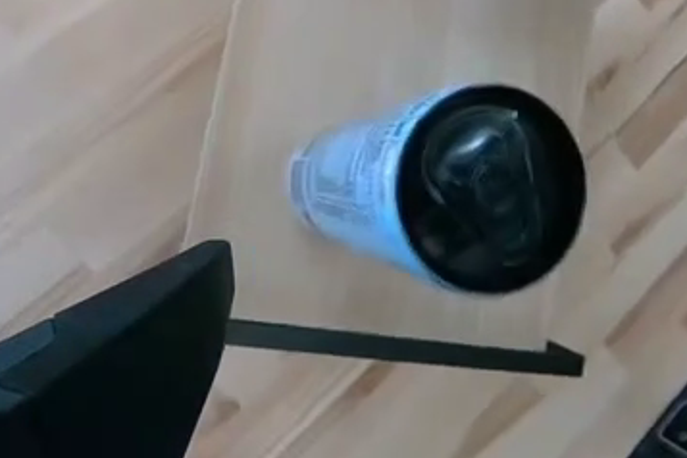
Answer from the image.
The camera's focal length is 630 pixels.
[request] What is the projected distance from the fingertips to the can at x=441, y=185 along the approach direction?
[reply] 49 millimeters
